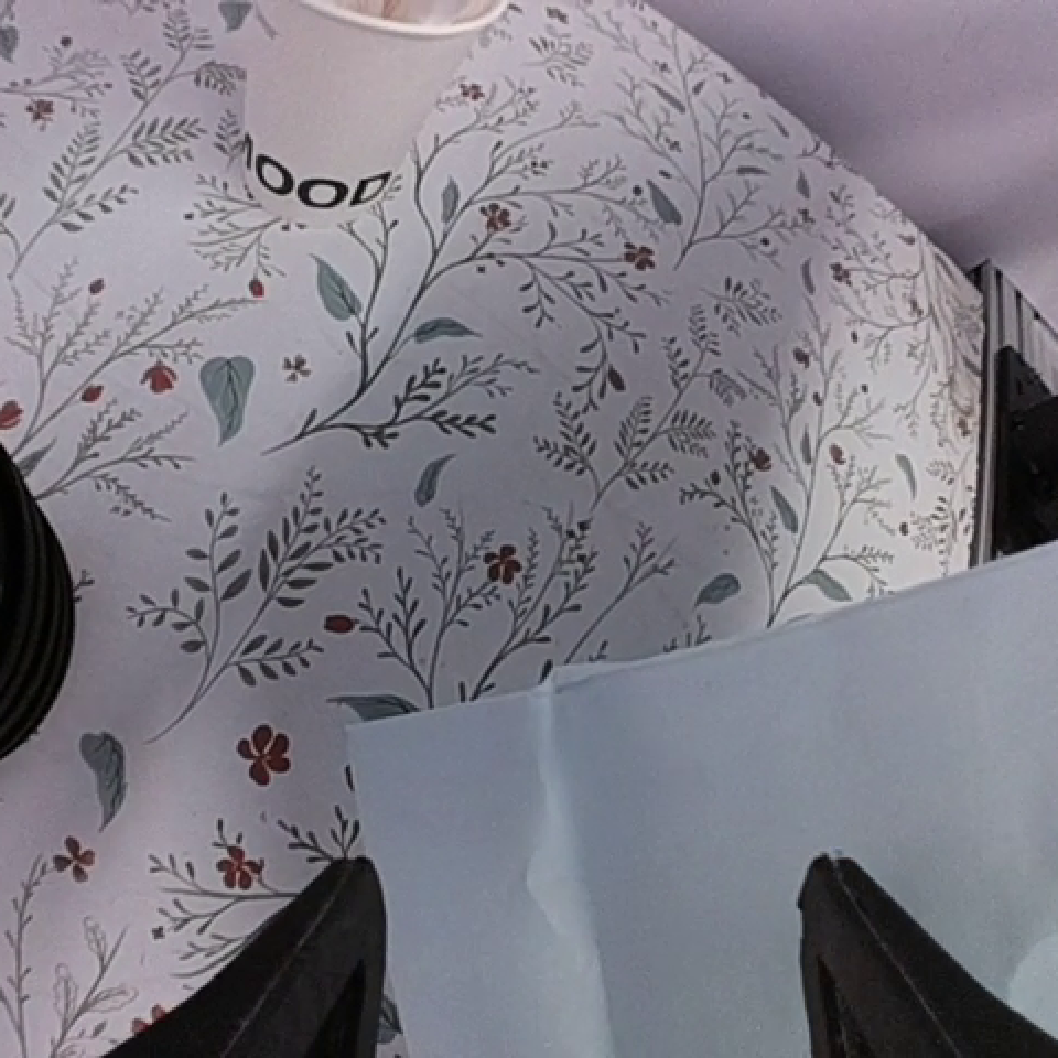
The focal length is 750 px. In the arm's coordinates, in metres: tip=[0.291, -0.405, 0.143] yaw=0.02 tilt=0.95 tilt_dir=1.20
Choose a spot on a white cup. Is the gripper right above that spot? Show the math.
White cup: at (347, 98)
Spot straight below the gripper: (375, 849)
Error right in the picture ≈ -0.056 m
Error up in the picture ≈ 0.217 m
Picture right, in the arm's axes = (cos(yaw), sin(yaw)) = (cos(0.02), sin(0.02)) = (1.000, 0.020)
Picture up, in the arm's axes = (-sin(yaw), cos(yaw)) = (-0.020, 1.000)
Move = error right · picture right + error up · picture up = -0.056 · (1.000, 0.020) + 0.217 · (-0.020, 1.000) = (-0.060, 0.216) m
New position = tip + move = (0.291, -0.405) + (-0.060, 0.216) = (0.231, -0.189) m
Length of the move = √((-0.060)² + 0.216²) = 0.224 m
Lined up (within 0.02 m)? 0.224 ≥ 0.02, so no
